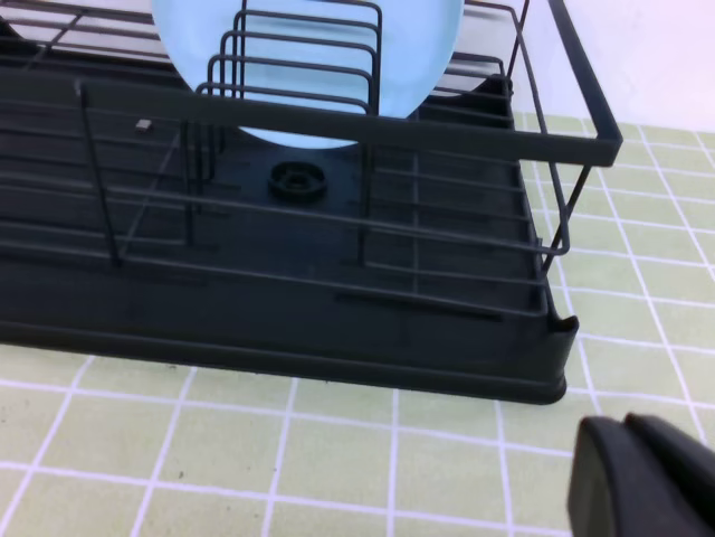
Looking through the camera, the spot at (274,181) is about 0.44 m away.
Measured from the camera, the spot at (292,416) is 0.32 m away.
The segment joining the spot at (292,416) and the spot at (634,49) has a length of 0.44 m.
